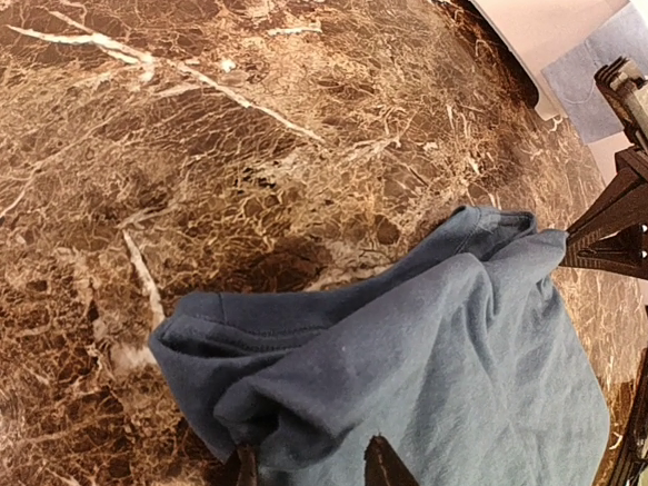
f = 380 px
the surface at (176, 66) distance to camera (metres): 0.157
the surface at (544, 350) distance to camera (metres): 0.203
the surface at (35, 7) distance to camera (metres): 0.123
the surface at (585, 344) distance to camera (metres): 0.301
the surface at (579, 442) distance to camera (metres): 0.188
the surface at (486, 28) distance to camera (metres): 0.386
